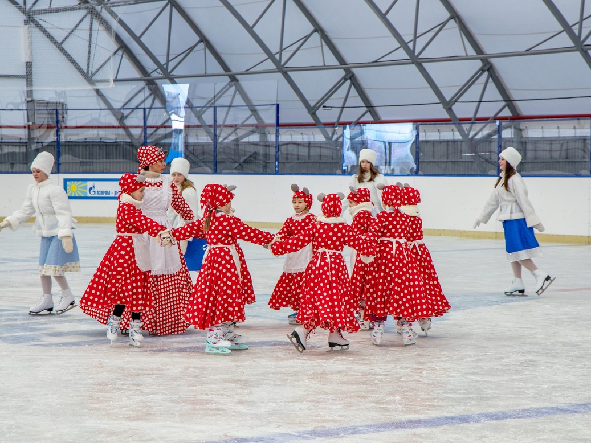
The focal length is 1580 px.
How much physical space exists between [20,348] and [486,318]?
4013 millimetres

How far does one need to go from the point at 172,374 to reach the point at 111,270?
1726 millimetres

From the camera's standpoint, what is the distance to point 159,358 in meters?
9.29

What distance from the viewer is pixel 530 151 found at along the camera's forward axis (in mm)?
26623

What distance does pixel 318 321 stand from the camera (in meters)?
9.59

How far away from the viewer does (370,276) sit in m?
10.5

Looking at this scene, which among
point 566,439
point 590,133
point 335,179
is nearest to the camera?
point 566,439

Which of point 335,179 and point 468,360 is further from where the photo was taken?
point 335,179

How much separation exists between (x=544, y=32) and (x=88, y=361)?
23390 mm

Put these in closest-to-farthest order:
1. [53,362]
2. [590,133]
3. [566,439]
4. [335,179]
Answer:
[566,439] < [53,362] < [590,133] < [335,179]

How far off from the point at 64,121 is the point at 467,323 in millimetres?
23199

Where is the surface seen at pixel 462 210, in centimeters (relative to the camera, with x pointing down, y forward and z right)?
(-18, 2770, 293)

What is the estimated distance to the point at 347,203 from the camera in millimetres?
13142

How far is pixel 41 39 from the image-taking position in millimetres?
23440

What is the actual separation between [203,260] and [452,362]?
1662 mm

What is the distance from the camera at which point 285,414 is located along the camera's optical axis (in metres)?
6.92

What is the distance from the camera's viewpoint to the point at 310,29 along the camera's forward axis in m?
37.7

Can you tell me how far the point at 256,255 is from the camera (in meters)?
21.4

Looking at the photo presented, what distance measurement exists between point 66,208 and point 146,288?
84.1 inches

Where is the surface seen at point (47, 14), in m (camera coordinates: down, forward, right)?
(-3.27, 24.92, -3.91)

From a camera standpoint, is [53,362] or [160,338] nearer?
[53,362]

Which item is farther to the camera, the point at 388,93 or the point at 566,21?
the point at 388,93

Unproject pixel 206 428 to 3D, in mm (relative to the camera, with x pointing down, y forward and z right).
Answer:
(851, 6487, -368)
